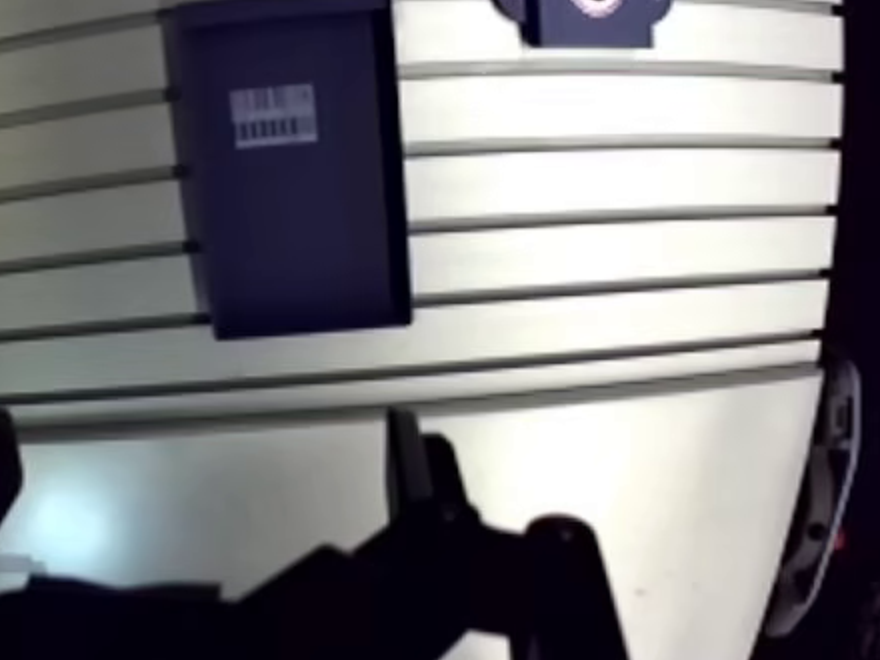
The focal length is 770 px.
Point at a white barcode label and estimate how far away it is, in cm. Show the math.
Position in the image: (275, 119)
Endpoints: (233, 119), (315, 112)
Size in pixels = √((315 − 233)² + (119 − 112)²) = 82 px
Physical size ≈ 5.0 cm
Depth = focal length × physical size ÷ size in pixels = 770 × 5.0 ÷ 82 = 47.0 cm
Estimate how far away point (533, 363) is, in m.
0.53
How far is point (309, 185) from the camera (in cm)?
47.0
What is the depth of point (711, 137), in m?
0.47
